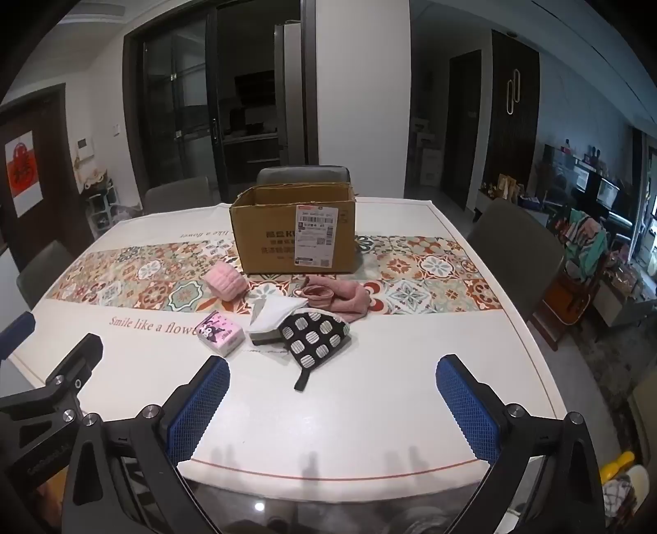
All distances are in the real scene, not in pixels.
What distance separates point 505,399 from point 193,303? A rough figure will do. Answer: 57 centimetres
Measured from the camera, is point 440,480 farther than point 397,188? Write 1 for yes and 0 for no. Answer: 0
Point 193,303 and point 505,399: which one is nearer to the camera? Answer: point 505,399
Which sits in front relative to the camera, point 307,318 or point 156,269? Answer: point 307,318
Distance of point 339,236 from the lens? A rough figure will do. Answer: 46 centimetres
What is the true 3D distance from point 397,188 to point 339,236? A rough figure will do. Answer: 138 centimetres
